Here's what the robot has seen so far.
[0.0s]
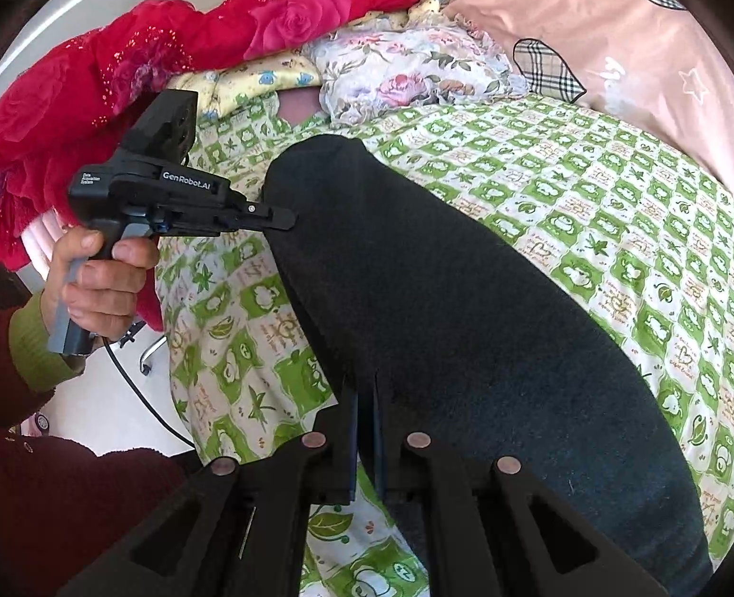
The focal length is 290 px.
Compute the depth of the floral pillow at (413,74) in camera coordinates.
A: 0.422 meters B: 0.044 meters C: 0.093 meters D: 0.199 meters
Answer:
A
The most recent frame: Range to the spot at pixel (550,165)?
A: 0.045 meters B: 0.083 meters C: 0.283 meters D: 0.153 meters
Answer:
C
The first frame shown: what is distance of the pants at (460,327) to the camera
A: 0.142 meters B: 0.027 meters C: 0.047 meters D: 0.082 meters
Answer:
A
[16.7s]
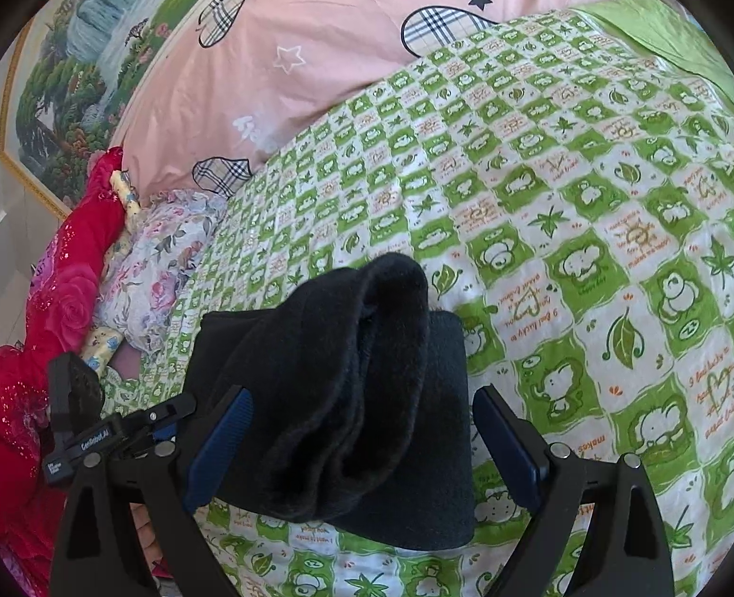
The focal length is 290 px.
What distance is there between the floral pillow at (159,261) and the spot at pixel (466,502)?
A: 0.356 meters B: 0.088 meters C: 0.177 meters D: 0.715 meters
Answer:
D
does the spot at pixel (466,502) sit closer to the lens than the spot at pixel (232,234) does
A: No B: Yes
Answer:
B
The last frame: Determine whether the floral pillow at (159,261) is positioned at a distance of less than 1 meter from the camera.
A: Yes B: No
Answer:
A
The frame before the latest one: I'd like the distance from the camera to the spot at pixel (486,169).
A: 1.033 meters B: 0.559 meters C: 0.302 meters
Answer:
C
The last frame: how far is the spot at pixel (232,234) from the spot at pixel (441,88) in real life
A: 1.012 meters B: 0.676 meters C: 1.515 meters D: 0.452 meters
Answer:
D
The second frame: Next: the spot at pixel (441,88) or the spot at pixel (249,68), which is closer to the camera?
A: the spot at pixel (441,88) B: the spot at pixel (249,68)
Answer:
A
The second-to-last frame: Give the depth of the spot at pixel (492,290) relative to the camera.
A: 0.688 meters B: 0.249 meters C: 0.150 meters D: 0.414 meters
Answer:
C
